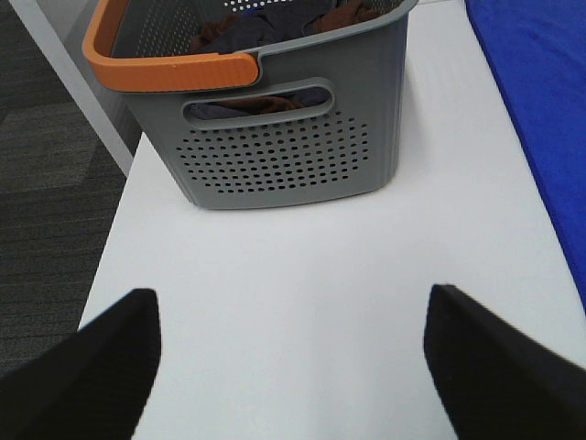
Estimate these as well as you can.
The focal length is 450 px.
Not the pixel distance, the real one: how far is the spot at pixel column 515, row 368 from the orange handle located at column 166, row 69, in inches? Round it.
12 inches
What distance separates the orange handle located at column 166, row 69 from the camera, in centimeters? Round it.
32 centimeters
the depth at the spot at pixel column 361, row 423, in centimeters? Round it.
33 centimeters
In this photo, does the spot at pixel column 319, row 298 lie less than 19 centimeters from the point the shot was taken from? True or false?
False
